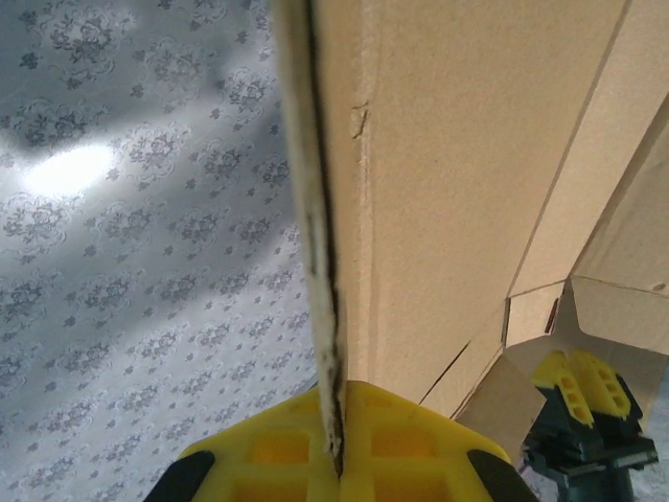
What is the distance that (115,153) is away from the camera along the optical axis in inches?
16.07

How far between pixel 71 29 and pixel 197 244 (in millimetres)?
258

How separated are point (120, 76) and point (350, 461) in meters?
0.428

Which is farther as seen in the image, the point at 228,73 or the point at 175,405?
the point at 175,405

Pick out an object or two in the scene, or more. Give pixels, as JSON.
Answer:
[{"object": "cardboard", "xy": [337, 418]}]

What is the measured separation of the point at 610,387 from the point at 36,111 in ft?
1.822

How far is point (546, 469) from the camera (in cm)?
33.5

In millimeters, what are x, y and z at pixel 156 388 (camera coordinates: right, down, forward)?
(-256, 195, 578)

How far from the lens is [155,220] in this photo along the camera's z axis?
18.47 inches

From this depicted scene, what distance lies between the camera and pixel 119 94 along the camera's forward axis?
1.272 ft

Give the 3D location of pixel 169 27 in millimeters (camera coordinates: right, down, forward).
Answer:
(-161, -217, 392)

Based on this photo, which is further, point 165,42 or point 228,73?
point 228,73

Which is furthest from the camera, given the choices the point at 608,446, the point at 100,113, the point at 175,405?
the point at 175,405

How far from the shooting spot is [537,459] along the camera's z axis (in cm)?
34.4

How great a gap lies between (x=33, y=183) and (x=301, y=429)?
41.3cm

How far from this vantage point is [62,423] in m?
0.498

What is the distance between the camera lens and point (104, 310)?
47.3 centimetres

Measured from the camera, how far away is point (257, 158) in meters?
0.530
